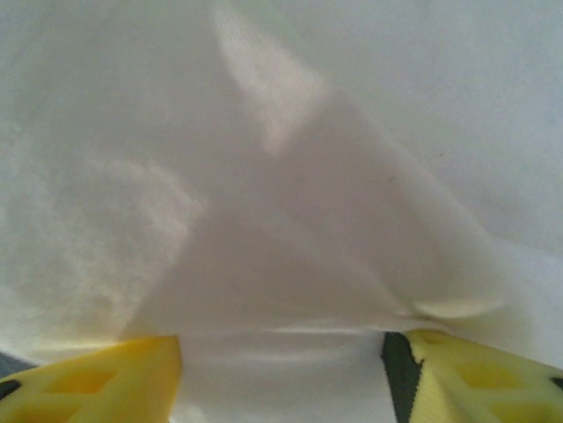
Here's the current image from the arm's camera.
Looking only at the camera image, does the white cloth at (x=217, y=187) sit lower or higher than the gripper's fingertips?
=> In the camera image, the white cloth at (x=217, y=187) appears higher than the gripper's fingertips.
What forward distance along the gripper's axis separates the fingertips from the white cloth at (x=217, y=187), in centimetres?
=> The along-axis distance from the fingertips to the white cloth at (x=217, y=187) works out to 0.6cm.
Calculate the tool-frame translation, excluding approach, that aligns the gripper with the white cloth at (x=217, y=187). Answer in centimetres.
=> Aligning the claw with the white cloth at (x=217, y=187) in the end effector's frame takes 1.5cm left and 4.2cm up.
